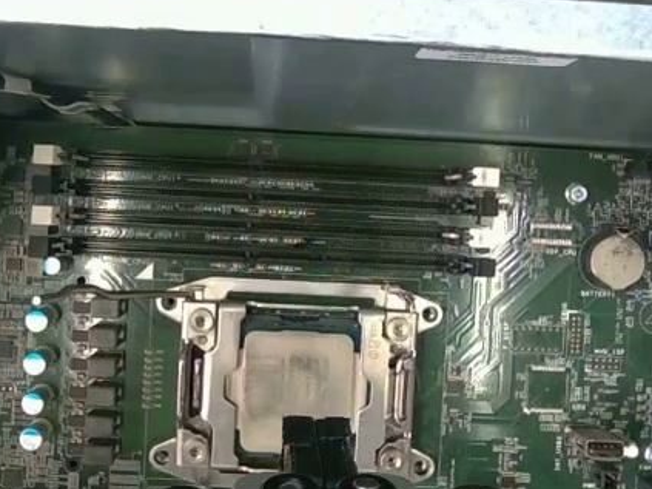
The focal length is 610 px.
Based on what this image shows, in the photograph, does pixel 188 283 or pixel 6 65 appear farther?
pixel 188 283

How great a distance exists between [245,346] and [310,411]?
3.2 cm

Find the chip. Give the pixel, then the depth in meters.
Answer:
(292, 364), 0.214 meters

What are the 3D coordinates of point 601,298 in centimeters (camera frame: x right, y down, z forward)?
(10.1, 2.0, 23.4)

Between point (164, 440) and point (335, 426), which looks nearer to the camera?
point (335, 426)

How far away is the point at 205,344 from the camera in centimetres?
21.6

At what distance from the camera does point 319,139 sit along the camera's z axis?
219 mm

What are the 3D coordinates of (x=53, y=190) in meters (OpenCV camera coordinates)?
(-0.090, -0.018, 0.196)

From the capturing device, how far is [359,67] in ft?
0.434

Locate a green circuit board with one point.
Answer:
(527, 343)

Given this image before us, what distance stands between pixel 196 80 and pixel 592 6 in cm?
11.1

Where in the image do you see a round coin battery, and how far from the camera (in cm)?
(617, 256), 22.7 cm

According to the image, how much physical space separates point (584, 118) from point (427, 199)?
63 millimetres

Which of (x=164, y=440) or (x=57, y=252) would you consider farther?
(x=164, y=440)

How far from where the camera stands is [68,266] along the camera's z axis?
0.212 metres

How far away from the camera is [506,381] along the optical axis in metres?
0.232

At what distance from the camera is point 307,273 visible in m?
0.220

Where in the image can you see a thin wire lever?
(120, 292)

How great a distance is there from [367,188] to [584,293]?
8.9 cm

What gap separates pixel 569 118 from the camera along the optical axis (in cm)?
17.6

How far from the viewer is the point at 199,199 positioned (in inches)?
8.46
